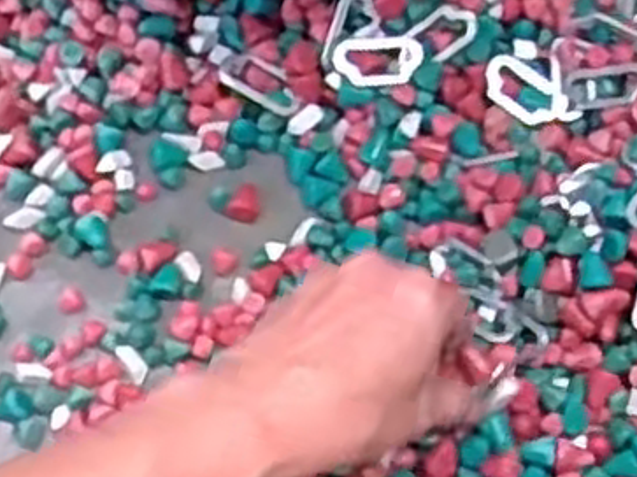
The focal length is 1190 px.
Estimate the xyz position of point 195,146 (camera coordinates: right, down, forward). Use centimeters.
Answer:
(-5.5, -4.1, 53.9)

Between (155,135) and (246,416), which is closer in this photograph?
(246,416)

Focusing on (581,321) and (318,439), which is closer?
(318,439)

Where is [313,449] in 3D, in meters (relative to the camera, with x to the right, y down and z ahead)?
(-0.002, 0.069, 0.385)

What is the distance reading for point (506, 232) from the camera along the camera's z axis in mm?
499

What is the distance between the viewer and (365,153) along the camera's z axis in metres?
0.530

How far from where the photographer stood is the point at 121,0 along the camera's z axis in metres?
0.541

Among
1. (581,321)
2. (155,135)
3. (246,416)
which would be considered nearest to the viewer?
(246,416)

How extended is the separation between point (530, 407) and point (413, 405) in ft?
0.282

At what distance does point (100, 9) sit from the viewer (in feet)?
1.783

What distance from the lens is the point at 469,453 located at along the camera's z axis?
1.570 ft

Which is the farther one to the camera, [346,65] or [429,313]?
[346,65]

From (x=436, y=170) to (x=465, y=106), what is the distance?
0.033 m

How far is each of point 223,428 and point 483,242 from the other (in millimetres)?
173

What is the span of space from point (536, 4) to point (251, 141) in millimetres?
141

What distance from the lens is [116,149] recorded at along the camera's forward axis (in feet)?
1.777

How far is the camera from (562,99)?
517mm

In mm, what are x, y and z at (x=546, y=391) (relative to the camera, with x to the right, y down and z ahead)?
(94, 64, 485)

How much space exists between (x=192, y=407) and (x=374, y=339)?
0.219 ft

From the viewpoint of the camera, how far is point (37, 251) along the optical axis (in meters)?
0.537

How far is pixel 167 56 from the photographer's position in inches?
21.31

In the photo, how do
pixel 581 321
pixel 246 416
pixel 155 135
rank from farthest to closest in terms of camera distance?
pixel 155 135
pixel 581 321
pixel 246 416

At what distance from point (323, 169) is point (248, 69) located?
5.6 centimetres
